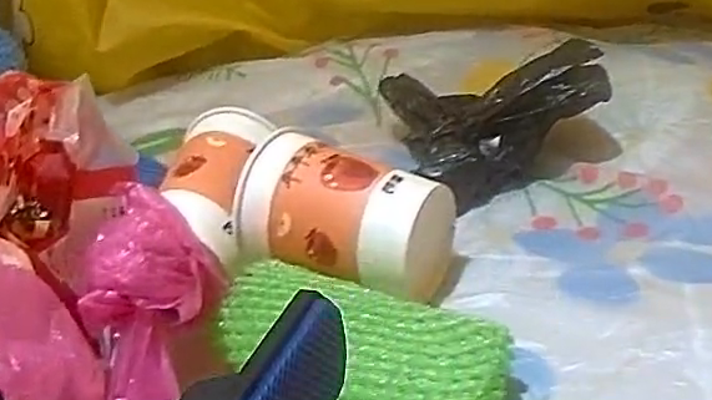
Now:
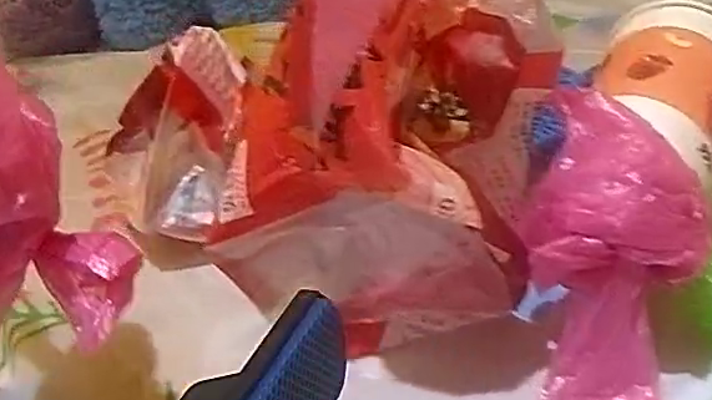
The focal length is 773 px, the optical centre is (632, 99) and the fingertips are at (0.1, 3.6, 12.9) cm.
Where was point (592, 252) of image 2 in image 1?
[113, 301]
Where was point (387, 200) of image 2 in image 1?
out of view
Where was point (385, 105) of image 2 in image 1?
out of view
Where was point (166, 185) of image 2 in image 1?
out of view
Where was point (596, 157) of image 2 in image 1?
[114, 232]
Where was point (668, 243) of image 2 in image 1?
[164, 292]
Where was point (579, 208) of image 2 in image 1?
[100, 270]
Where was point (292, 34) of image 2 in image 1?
out of view
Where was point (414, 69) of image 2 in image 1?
[13, 186]
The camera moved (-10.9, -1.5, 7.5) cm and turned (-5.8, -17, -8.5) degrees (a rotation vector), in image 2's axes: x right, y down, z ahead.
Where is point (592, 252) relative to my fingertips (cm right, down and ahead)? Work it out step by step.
Match in image 1: (113, 301)
Lens distortion: too large to triangulate
Depth ≈ 20.0 cm
Right of the camera = (x − centre x) × depth / focal length = (592 − 632) × 20.0 / 773 = -1.0 cm
Down from the camera = (y − centre y) × depth / focal length = (252 − 99) × 20.0 / 773 = 4.0 cm
Offset = (right, down, depth) − fingertips = (-1.0, 4.0, 20.0) − (0.1, 3.6, 12.9) = (-1.1, 0.4, 7.1) cm
Would the fingertips close on that exact spot? no
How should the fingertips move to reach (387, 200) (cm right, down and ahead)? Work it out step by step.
Match in image 1: out of view, so can't triangulate
Depth ≈ 17.5 cm
Right of the camera ≈ -5.8 cm
Down from the camera ≈ 2.4 cm
Offset = (right, down, depth) − fingertips = (-5.8, 2.4, 17.5) − (0.1, 3.6, 12.9) = (-5.9, -1.2, 4.6) cm
Would the fingertips close on that exact spot? no
